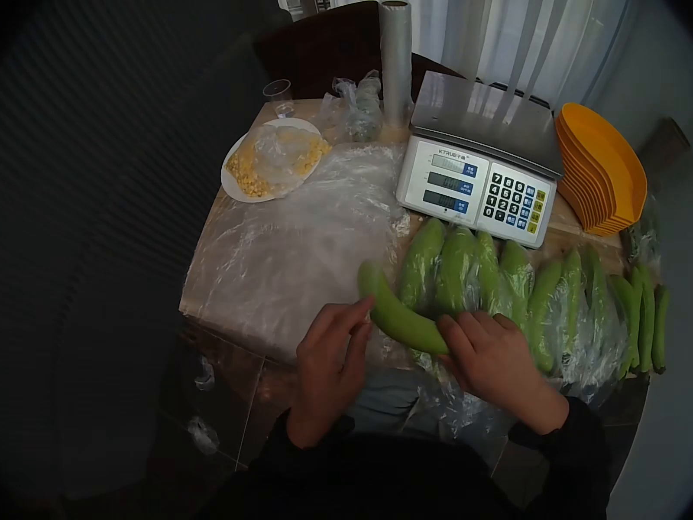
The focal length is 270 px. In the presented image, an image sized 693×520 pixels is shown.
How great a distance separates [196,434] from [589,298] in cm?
161.6

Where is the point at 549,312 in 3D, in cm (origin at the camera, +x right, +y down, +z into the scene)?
(32.1, 8.0, 32.5)

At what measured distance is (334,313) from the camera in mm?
268

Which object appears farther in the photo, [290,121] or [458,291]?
[290,121]

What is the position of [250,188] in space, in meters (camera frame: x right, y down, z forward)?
(-0.196, -0.147, 0.507)

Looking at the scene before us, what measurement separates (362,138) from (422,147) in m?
0.136

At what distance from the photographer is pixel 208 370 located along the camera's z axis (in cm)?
111.5

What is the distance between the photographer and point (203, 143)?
44.19 inches

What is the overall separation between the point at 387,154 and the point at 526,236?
297 millimetres

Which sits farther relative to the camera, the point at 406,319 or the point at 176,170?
the point at 176,170

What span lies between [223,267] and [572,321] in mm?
651

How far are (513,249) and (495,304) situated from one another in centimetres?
10.2

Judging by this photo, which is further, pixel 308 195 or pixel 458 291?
pixel 308 195

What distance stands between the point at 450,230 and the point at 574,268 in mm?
254

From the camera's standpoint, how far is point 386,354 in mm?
394

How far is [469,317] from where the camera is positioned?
28.5 centimetres

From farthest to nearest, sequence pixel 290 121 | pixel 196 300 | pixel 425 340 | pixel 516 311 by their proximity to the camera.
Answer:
1. pixel 290 121
2. pixel 196 300
3. pixel 516 311
4. pixel 425 340

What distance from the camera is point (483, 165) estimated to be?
0.384 metres

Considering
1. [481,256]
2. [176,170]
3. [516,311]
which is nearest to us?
[516,311]

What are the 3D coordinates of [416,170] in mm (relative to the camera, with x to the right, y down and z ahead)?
(118, -152, 423)

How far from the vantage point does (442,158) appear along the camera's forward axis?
403mm

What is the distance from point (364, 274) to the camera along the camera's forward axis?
0.352 m

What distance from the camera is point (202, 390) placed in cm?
112.3
